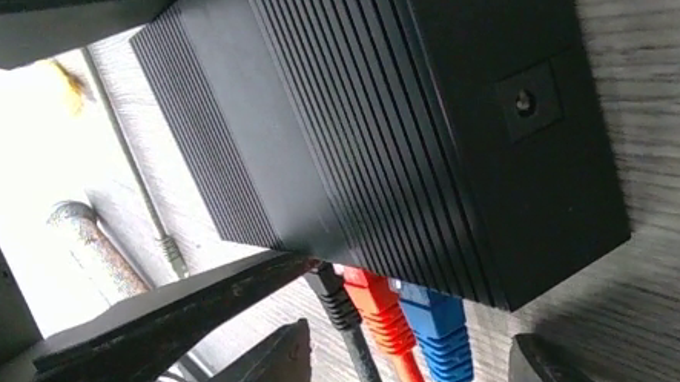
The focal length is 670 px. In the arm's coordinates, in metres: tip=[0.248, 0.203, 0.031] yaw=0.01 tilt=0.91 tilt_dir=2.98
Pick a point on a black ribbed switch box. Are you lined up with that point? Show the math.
Black ribbed switch box: at (366, 63)
Spot straight below the gripper: (415, 333)
Gap right in the image ≈ 0.000 m
Gap up in the image ≈ 0.068 m
Image right, in the arm's axes = (cos(yaw), sin(yaw)) = (cos(0.01), sin(0.01)) = (1.000, 0.010)
Image up, in the arm's axes = (-sin(yaw), cos(yaw)) = (-0.010, 1.000)
Move = gap right × image right + gap up × image up = 0.000 × (1.000, 0.010) + 0.068 × (-0.010, 1.000) = (-0.001, 0.068) m
New position = tip + move = (0.248, 0.203) + (-0.001, 0.068) = (0.247, 0.271) m
Distance to move = √((-0.001)² + 0.068²) = 0.068 m
Lined up (within 0.02 m)? 0.068 ≥ 0.02, so no
